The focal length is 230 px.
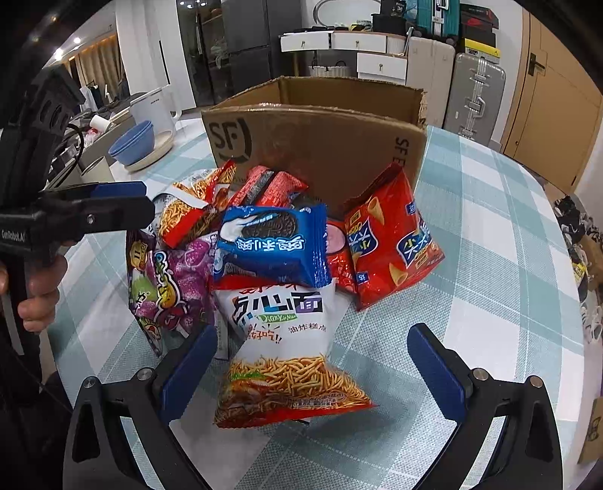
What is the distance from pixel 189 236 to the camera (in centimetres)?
15.2

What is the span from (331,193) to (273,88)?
22.0 centimetres

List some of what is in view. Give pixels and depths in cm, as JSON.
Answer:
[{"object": "purple candy bag", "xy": [170, 287], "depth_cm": 13.7}, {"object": "blue cookie packet", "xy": [273, 245], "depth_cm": 13.8}, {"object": "white-and-red noodle-snack bag", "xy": [286, 351], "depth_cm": 11.2}, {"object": "red cone-crisp bag", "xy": [388, 238], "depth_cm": 14.9}]

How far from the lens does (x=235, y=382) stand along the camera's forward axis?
0.331ft

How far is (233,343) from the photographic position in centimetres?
16.3

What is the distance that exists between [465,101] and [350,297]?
1845 mm

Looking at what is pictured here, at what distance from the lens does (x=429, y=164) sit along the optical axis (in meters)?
0.316

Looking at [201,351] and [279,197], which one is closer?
[201,351]

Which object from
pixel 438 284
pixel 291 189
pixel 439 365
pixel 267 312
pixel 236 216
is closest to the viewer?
pixel 439 365

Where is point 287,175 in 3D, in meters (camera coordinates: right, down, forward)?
(-0.023, -0.081, 0.207)

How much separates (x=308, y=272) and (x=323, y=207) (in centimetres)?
6.3

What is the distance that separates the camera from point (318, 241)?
150 mm

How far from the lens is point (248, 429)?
0.408 ft

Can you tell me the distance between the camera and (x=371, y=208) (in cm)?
15.5

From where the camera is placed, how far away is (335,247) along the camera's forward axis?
182 millimetres

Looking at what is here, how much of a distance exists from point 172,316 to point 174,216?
0.070 metres

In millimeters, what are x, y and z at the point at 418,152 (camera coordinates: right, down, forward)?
(78, -79, 142)

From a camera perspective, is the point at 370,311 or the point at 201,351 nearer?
the point at 201,351
